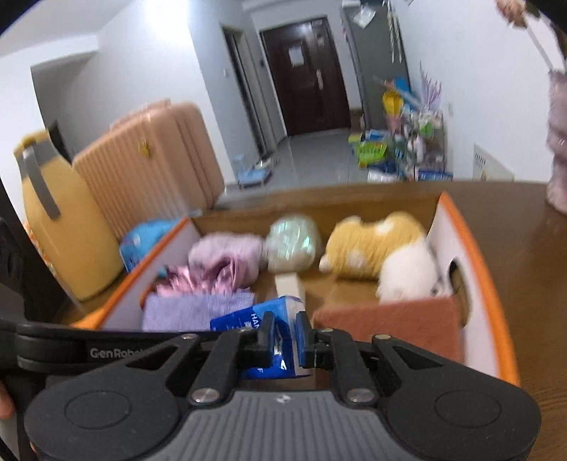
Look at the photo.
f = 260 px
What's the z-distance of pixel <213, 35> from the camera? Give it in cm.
approximately 215.2 cm
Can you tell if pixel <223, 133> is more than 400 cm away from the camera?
no
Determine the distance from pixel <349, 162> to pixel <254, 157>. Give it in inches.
approximately 49.3 in
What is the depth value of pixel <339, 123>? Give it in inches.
approximately 159.0 in
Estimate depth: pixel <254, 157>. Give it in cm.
approximately 325.9 cm
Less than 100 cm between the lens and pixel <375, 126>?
no
